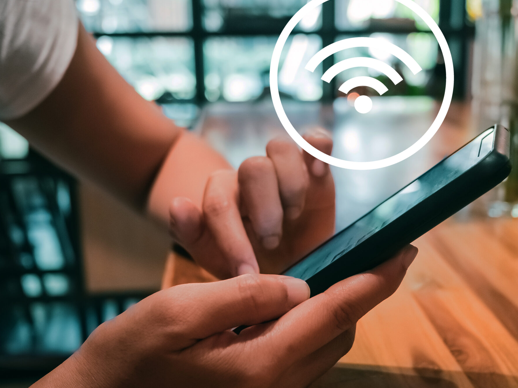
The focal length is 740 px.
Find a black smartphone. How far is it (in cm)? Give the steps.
Position in the image: (409, 211)
Edge pixels: (306, 281), (507, 144)
Size in the image = √((507 - 306)² + (281 - 144)²) = 243 px
Real size ≈ 10.5 cm
Distance = focal length · real size / size in the image = 740 · 10.5 / 243 = 32.0 cm
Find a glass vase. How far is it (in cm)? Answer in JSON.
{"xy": [512, 79], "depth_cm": 56.6}
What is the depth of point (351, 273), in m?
0.324
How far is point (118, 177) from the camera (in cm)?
52.4
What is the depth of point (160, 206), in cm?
49.5
